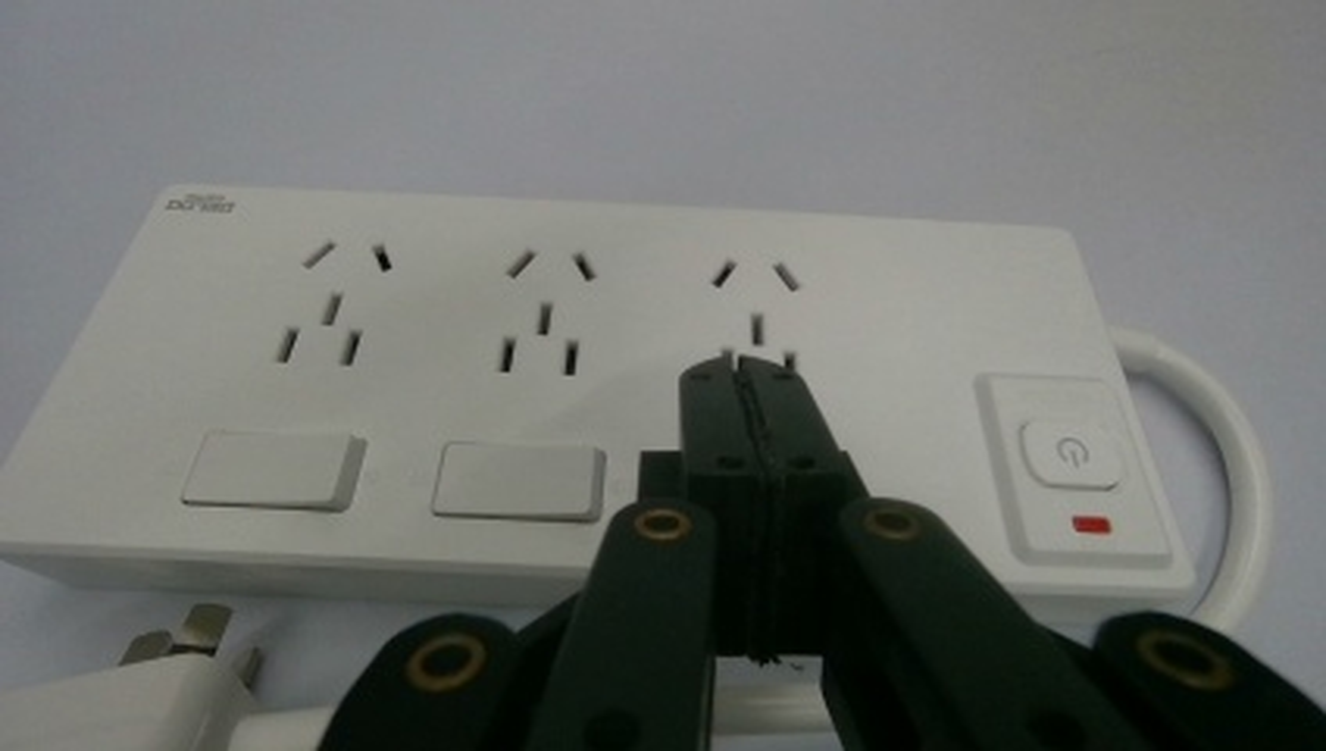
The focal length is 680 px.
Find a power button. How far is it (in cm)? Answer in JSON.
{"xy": [1071, 449], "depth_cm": 12.9}
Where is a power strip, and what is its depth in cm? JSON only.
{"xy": [358, 408], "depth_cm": 13.0}
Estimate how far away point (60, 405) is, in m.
0.13
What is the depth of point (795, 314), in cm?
14.5
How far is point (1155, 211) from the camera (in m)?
0.20
